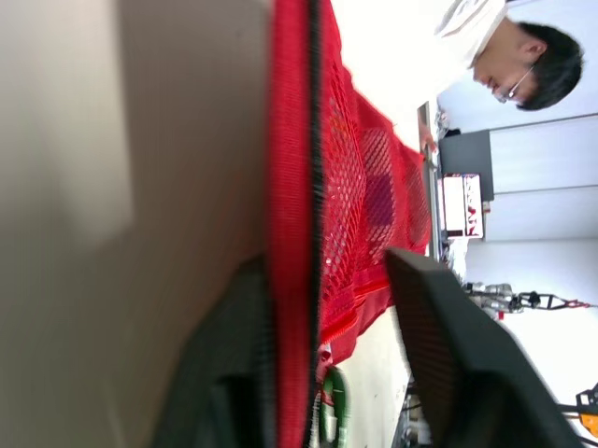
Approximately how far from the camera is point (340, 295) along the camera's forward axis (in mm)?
133

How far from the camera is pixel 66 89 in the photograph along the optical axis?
79 mm

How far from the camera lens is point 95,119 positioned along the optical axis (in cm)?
8.5

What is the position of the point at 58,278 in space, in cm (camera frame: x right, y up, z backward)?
(-5.0, -1.1, -7.6)

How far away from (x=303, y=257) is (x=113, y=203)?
48 millimetres

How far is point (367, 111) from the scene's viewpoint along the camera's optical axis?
0.184 meters

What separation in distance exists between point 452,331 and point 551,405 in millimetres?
17

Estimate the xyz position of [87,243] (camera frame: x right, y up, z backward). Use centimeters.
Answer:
(-4.7, -0.3, -8.1)

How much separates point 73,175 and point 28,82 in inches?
0.76

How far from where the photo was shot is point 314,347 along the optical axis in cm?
7.8

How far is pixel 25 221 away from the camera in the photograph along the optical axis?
0.233 ft

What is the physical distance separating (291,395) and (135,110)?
79mm

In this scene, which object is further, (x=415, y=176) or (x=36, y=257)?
(x=415, y=176)

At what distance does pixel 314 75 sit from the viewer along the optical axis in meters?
0.082

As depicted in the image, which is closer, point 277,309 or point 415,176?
point 277,309

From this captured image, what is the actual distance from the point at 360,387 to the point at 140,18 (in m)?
0.264

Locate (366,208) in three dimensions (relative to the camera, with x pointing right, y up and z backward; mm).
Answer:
(32, 9, -183)

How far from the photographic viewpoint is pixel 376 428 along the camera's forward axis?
312 millimetres

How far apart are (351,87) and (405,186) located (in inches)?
3.21

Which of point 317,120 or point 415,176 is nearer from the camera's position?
point 317,120

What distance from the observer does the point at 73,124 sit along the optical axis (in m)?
0.080
